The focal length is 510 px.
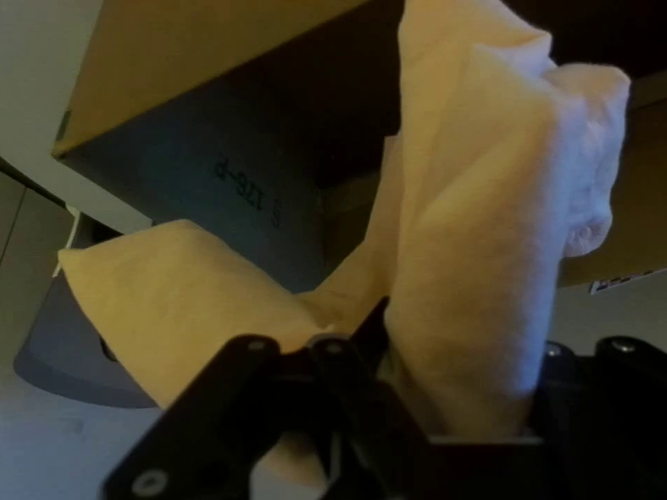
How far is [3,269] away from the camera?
1618 millimetres

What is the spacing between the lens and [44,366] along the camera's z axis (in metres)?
1.004

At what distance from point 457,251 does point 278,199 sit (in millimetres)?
418

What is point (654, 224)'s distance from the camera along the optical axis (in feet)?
1.457

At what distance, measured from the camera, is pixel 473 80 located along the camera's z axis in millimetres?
126

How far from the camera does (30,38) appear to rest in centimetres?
54.8

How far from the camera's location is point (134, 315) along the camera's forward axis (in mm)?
168

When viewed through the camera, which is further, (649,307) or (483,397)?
(649,307)

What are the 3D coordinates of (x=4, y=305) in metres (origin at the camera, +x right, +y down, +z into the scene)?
(-1.050, 0.176, 1.591)

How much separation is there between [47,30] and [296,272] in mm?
374

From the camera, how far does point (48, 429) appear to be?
1.635 metres

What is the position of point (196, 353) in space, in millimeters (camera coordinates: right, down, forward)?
(-43, 33, 160)

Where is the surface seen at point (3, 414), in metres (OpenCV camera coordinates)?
(-1.009, 0.504, 1.526)

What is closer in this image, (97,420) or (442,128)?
(442,128)

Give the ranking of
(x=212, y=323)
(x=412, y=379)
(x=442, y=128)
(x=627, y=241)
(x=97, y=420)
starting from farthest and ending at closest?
(x=97, y=420)
(x=627, y=241)
(x=212, y=323)
(x=442, y=128)
(x=412, y=379)

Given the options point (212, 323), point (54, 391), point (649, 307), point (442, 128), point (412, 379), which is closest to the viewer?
point (412, 379)

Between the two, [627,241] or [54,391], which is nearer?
[627,241]

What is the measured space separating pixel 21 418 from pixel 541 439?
1.861 m

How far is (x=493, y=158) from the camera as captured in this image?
11.8 cm

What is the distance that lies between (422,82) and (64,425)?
191.2 cm

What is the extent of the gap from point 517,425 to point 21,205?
77.70 inches

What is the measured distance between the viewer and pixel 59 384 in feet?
3.482
